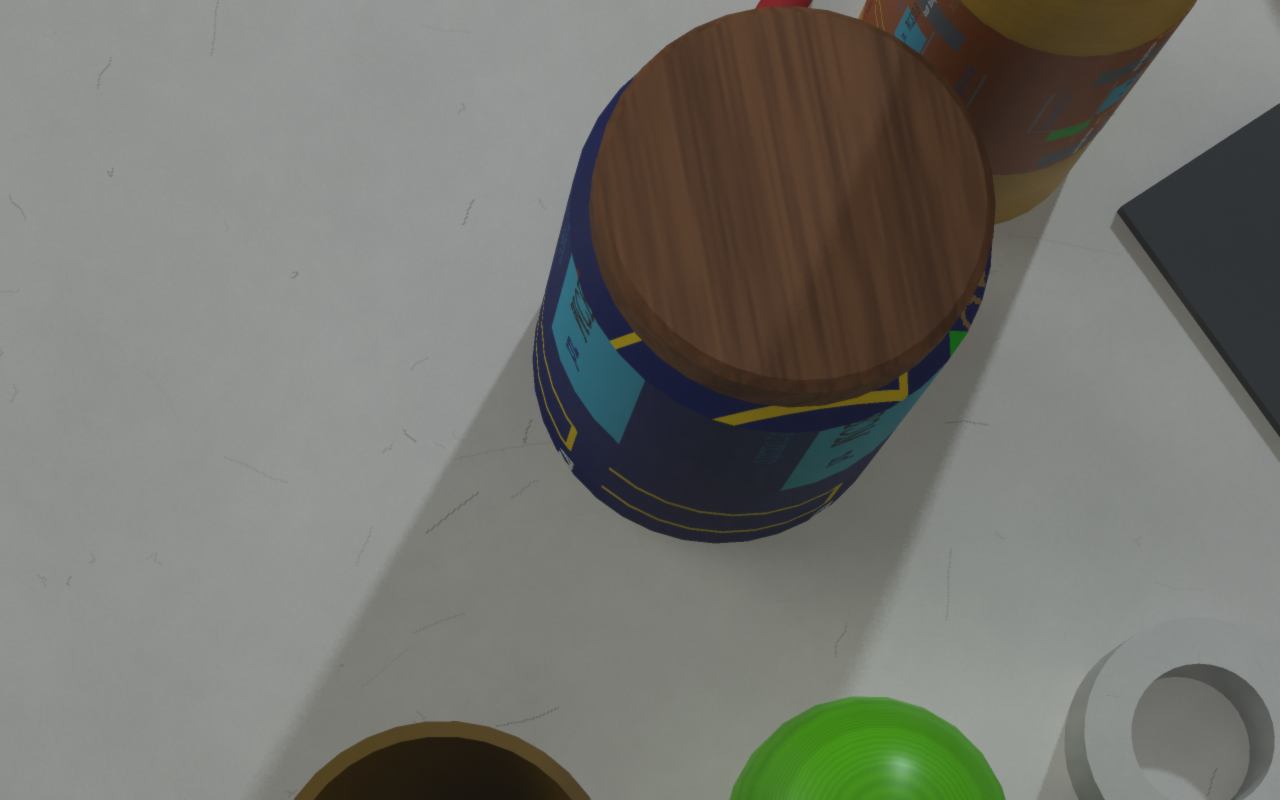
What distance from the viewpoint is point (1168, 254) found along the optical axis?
72.2 cm

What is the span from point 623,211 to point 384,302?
5.53 inches

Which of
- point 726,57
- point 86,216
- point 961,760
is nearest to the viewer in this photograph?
point 726,57

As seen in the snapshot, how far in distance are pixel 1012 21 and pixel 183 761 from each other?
23.9 centimetres

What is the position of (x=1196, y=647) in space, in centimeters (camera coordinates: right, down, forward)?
(12.2, 5.4, 68.4)

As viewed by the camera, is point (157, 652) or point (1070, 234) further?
point (1070, 234)

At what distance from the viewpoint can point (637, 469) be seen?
0.65 metres

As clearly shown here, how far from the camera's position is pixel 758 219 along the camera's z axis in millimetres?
578

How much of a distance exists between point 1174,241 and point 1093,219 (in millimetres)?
19

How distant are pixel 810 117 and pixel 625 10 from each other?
0.15 meters

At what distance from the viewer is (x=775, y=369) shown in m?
0.57

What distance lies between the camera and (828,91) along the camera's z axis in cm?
58.6

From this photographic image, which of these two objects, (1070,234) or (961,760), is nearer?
(961,760)

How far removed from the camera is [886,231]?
0.58 metres

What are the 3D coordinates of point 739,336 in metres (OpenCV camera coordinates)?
(0.018, -0.012, 0.572)

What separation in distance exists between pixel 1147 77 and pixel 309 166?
0.20 m

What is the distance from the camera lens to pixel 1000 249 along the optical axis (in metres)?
0.72

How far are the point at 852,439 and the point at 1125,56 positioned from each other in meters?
0.09

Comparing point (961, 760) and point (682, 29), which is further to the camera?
point (682, 29)

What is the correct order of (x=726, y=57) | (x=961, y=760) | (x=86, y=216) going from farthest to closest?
(x=86, y=216)
(x=961, y=760)
(x=726, y=57)

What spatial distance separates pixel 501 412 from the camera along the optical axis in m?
0.70

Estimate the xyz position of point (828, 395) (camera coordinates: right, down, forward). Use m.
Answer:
(0.035, -0.001, 0.577)

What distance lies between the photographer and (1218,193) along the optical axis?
0.73 metres
